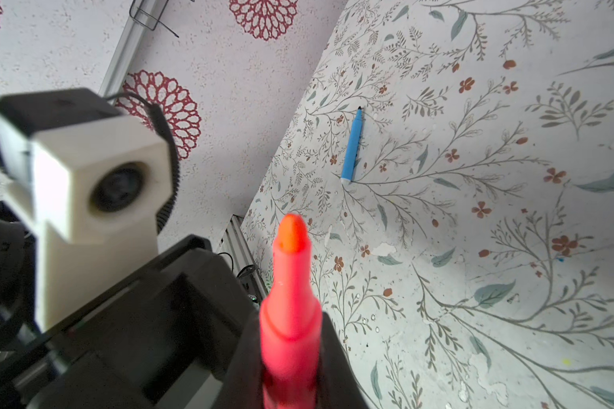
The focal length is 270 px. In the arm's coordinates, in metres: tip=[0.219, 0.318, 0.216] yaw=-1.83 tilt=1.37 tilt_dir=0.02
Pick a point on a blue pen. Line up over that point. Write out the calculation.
Blue pen: pixel (349, 161)
Going straight down, the gripper lands at: (524, 379)
Error right in the picture ≈ -0.083 m
Error up in the picture ≈ 0.258 m
Picture right, in the arm's axes = (cos(yaw), sin(yaw)) = (cos(-1.83), sin(-1.83)) = (-0.256, -0.967)
Picture up, in the arm's axes = (-sin(yaw), cos(yaw)) = (0.967, -0.256)
Move = error right × picture right + error up × picture up = -0.083 × (-0.256, -0.967) + 0.258 × (0.967, -0.256) = (0.271, 0.014) m
Goal = tip + move = (0.219, 0.318) + (0.271, 0.014) = (0.490, 0.332) m
Length of the move = √(0.271² + 0.014²) = 0.271 m
Lined up already (within 0.02 m)? 0.271 ≥ 0.02, so no
